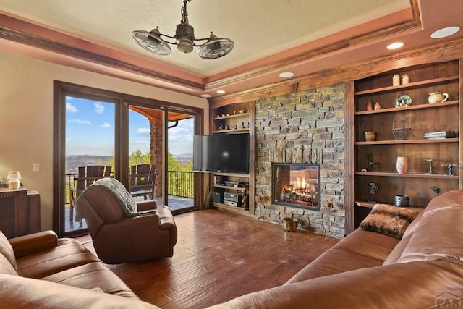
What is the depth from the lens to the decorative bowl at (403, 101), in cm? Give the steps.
Opposite edges: (394, 101), (412, 101)
Real size across the line of sight ~ 24.7 cm
Size in pixels = 412 - 394 = 18 px
Focal length ~ 220 px
Depth = focal length * real size / size in pixels = 220 * 24.7 / 18 = 301.9 cm
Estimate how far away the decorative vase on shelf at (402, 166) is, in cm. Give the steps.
Opposite edges: (401, 156), (401, 173)
Real size across the line of sight ~ 24.0 cm
Size in pixels = 173 - 156 = 17 px
Depth = focal length * real size / size in pixels = 220 * 24.0 / 17 = 310.6 cm
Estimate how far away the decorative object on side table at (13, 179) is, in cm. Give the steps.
Opposite edges: (13, 170), (13, 189)
Real size across the line of sight ~ 23.1 cm
Size in pixels = 189 - 170 = 19 px
Depth = focal length * real size / size in pixels = 220 * 23.1 / 19 = 267.5 cm
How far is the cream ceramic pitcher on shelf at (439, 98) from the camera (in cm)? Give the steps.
Opposite edges: (428, 98), (448, 96)
Real size across the line of sight ~ 27.0 cm
Size in pixels = sqrt((448 - 428)**2 + (98 - 96)**2) = 20 px
Depth = focal length * real size / size in pixels = 220 * 27.0 / 20 = 297.0 cm
